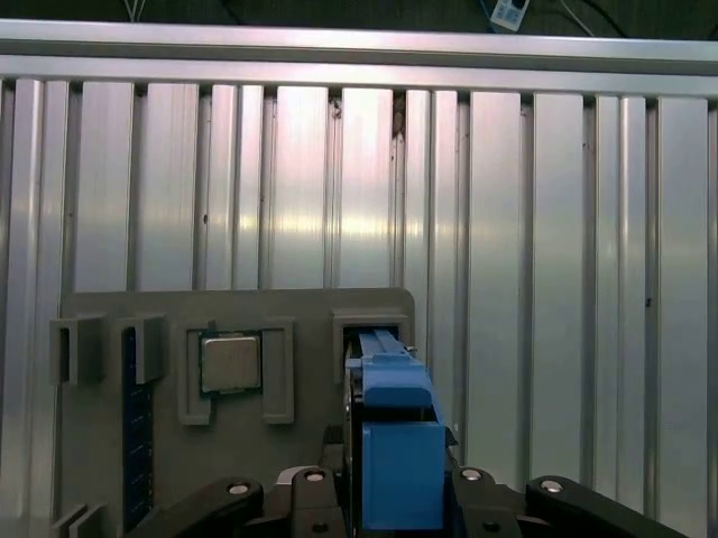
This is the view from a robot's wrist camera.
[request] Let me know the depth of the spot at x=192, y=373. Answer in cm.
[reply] It's roughly 25.1 centimeters from the lens.
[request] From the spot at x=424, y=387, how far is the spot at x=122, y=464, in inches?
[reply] They're about 7.8 inches apart.
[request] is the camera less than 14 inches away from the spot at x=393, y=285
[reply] Yes.
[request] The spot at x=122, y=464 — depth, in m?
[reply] Maybe 0.233 meters.
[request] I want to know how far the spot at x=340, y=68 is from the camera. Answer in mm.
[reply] About 275 millimeters from the camera.
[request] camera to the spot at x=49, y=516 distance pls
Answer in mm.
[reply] Roughly 261 millimeters.
